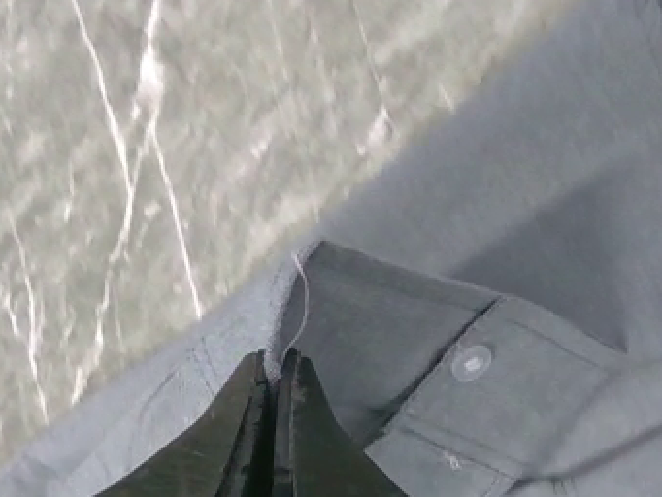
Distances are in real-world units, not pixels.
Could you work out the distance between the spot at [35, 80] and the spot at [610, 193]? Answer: 9.8in
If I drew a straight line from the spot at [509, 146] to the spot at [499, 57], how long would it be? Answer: 1.1in
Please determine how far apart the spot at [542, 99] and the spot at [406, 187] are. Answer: 2.0in
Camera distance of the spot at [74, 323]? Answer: 13.4in
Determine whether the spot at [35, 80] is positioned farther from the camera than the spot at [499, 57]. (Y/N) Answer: Y
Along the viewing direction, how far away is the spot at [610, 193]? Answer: 8.8in
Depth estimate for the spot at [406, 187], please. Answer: 10.1in
